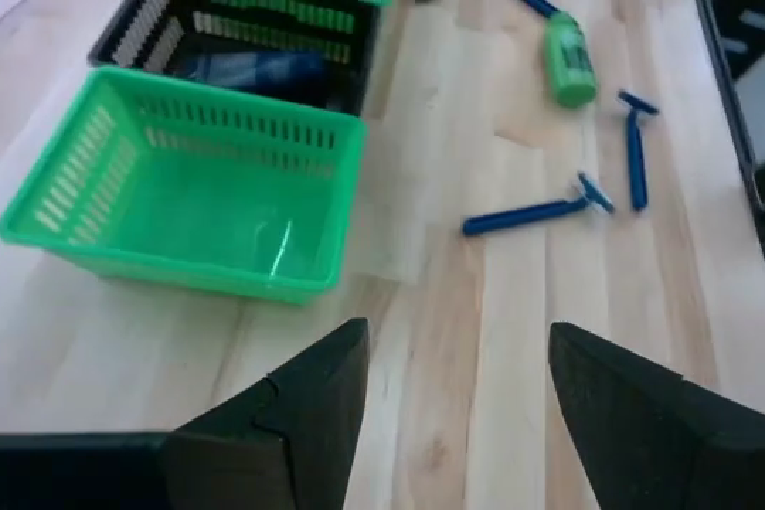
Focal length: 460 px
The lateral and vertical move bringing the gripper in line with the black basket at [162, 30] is 187 millimeters to the left and 97 millimeters up.
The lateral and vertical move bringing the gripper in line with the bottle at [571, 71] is 116 millimeters to the right and 73 millimeters up.
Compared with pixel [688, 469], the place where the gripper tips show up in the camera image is higher.
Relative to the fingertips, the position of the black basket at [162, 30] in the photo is higher.
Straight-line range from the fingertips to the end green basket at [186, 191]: 245 millimeters.
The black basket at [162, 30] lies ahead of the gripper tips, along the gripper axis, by 249 millimeters.
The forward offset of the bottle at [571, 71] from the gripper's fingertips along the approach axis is 316 millimeters.
